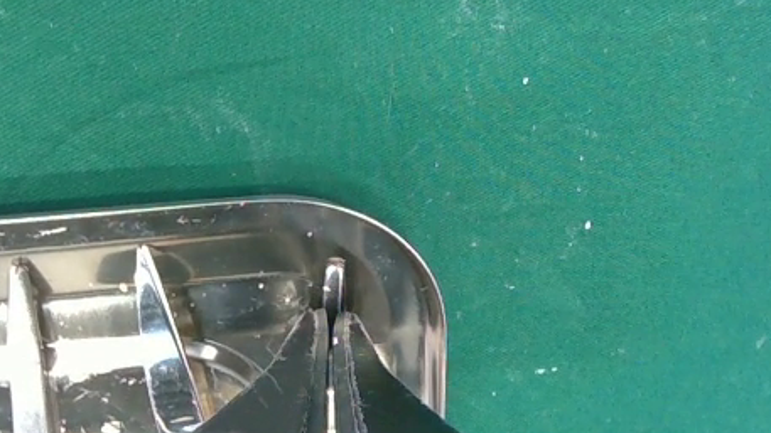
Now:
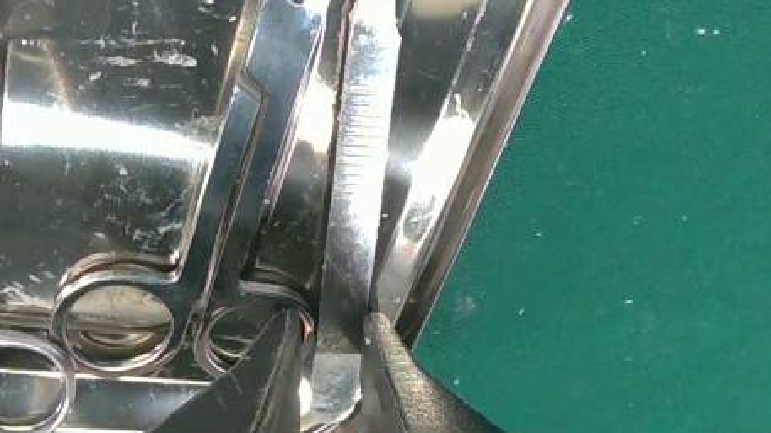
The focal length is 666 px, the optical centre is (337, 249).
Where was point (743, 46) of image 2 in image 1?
[579, 379]
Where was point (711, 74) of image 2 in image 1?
[557, 402]
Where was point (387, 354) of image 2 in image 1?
on the gripper
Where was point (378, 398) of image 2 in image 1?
on the gripper
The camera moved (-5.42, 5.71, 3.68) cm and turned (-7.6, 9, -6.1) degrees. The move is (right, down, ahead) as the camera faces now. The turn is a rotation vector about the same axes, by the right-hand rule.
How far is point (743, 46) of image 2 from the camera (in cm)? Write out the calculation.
In image 1: (579, 379)
Lens distortion: small
Without the rotation = (579, 379) rotated by (7.6, -9, 6.1) degrees = (453, 304)
Disparity in x = 453 − 743 = -290 px
Pixels from centre = 453 − 337 = 116 px
Depth = (focal length × move right − pixels from centre × move ahead) ÷ disparity = (666 × (-5.42) − 116 × 3.68) ÷ (-290) = (-3609.72 − 426.88) ÷ (-290) = -4036.6 ÷ (-290) = 13.9 cm
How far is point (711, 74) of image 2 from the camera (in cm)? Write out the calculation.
In image 1: (557, 402)
Lens distortion: small
Without the rotation = (557, 402) rotated by (7.6, -9, 6.1) degrees = (431, 323)
Disparity in x = 431 − 711 = -280 px
Pixels from centre = 431 − 337 = 94 px
Depth = (focal length × move right − pixels from centre × move ahead) ÷ disparity = (666 × (-5.42) − 94 × 3.68) ÷ (-280) = (-3609.72 − 345.92) ÷ (-280) = -3955.64 ÷ (-280) = 14.1 cm
